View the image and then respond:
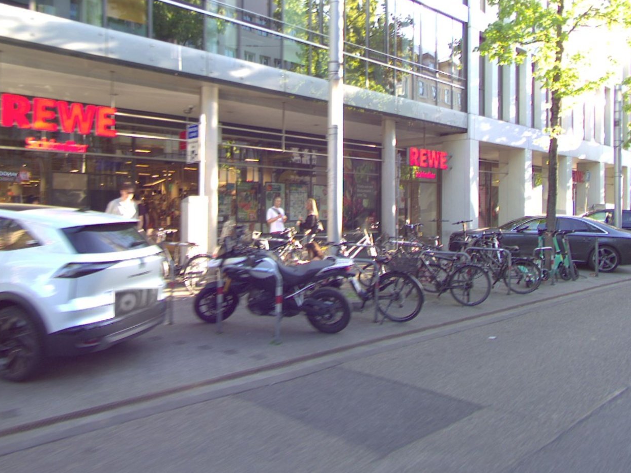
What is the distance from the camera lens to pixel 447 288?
927cm

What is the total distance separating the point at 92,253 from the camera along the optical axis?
460 centimetres

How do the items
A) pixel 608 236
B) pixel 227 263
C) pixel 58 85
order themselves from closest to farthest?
pixel 227 263 → pixel 58 85 → pixel 608 236

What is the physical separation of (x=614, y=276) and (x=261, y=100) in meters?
9.69

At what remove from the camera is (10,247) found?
4.66 meters

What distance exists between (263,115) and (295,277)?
850 cm

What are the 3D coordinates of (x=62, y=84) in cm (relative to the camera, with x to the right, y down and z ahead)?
(-535, -310, 1008)

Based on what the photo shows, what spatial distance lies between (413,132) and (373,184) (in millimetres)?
2746

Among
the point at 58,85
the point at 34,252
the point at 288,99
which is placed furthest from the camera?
the point at 288,99

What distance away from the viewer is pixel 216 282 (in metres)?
6.61

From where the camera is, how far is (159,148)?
13.8m

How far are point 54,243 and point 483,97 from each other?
17.1 meters

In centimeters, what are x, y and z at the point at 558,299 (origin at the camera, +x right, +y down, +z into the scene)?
(441, 109, 984)

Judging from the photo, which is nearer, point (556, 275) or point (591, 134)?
point (556, 275)

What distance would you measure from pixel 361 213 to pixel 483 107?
568 centimetres

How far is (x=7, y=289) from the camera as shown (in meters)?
4.46

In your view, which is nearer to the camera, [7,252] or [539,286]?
[7,252]

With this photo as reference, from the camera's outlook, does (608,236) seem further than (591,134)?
No

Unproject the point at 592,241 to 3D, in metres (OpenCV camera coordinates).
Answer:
(7.51, 0.10, 14.66)

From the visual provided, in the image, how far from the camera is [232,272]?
6481 mm

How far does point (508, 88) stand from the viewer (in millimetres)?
19305

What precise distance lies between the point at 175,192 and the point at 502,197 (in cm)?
1476

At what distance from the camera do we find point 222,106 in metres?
12.6
